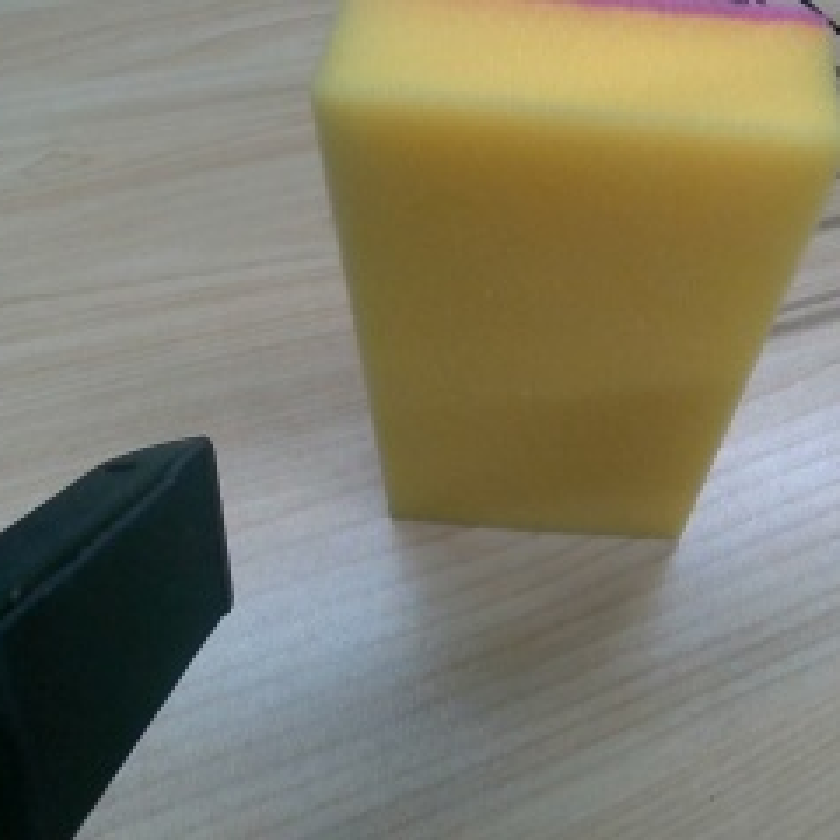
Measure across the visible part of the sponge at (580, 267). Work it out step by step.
Physical span ~ 6.8 cm
Edge pixels: (344, 267), (792, 267)
Span in pixels = 792 - 344 = 448 px
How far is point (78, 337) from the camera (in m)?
0.208
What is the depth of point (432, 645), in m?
0.166
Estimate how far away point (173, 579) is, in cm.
8.1
